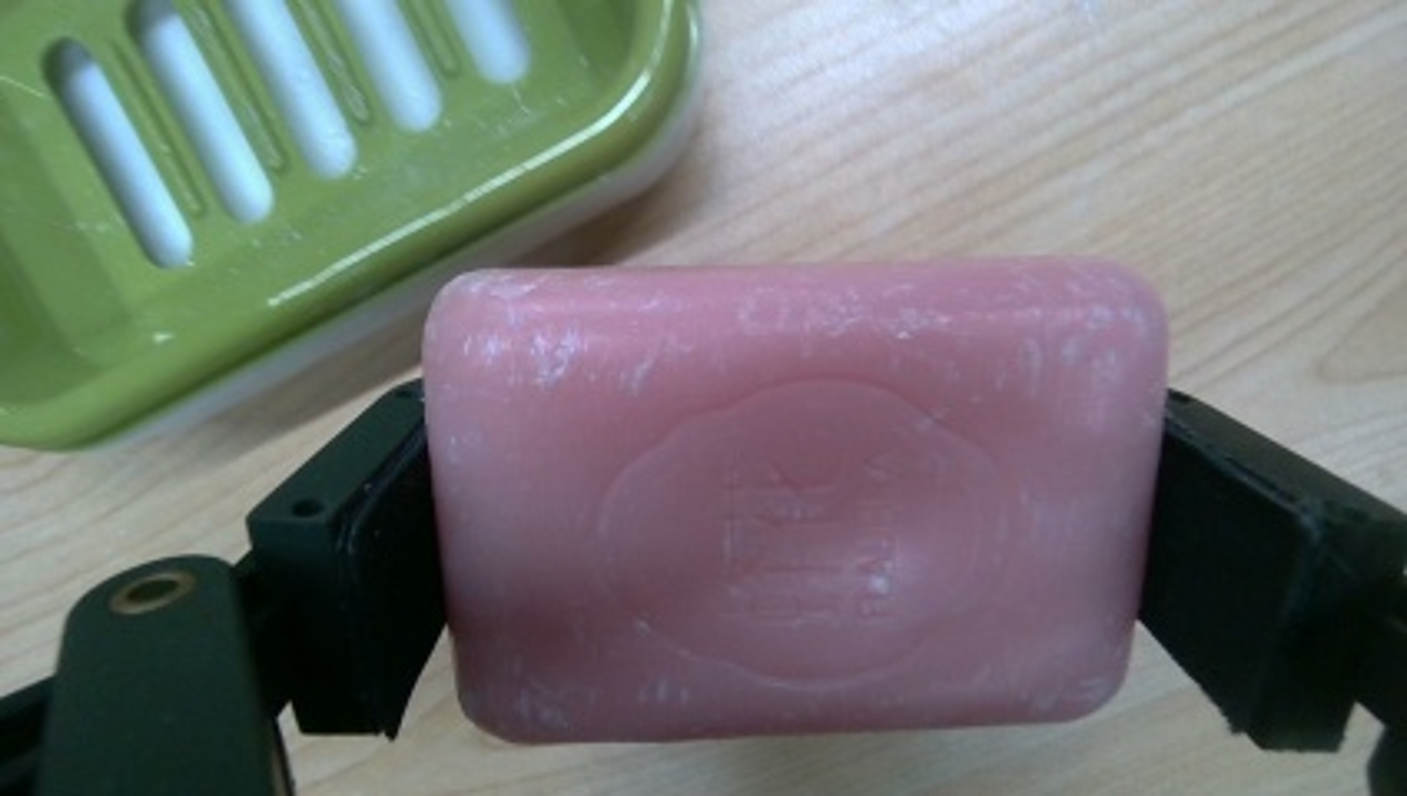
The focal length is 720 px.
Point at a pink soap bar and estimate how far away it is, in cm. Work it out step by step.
Pixel: (794, 472)
Edges: (438, 507), (1148, 496)
Span in pixels = sqrt((1148 - 438)^2 + (507 - 496)^2) = 710 px
Actual span: about 6.9 cm
Distance = focal length * actual span / span in pixels = 720 * 6.9 / 710 = 7.0 cm
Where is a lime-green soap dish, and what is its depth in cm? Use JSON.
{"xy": [280, 157], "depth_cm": 12.8}
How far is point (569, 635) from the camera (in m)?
0.07
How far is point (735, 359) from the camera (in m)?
0.06
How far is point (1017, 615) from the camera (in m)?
0.07
